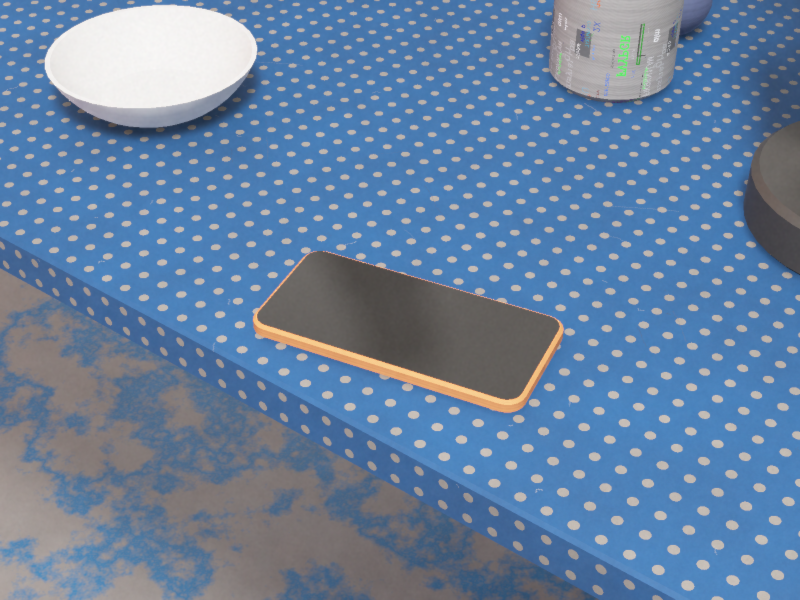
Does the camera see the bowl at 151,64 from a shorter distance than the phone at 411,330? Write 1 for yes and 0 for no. 0
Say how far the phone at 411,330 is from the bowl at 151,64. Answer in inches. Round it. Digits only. 13
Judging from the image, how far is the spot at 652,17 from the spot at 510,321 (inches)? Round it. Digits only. 10
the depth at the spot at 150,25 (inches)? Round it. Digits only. 36
